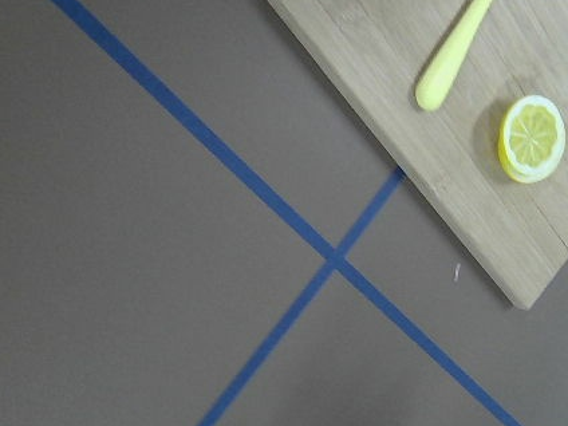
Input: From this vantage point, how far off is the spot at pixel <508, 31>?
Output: 45.7 centimetres.
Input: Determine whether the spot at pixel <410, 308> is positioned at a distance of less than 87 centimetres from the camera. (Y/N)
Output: Y.
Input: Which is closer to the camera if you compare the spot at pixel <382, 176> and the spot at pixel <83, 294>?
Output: The spot at pixel <83, 294>.
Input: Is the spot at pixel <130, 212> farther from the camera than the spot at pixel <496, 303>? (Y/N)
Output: N.
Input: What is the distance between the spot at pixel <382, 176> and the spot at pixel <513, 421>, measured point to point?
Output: 26.6 centimetres.
